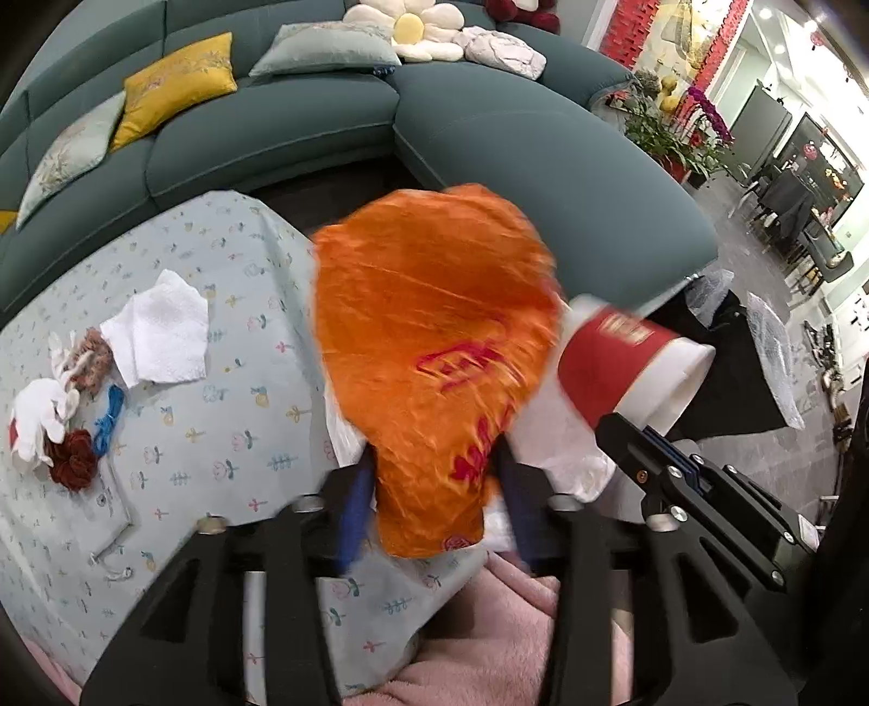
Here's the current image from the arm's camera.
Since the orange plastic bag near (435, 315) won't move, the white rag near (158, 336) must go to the right in the image to meet it.
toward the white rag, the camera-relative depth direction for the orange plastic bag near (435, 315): farther
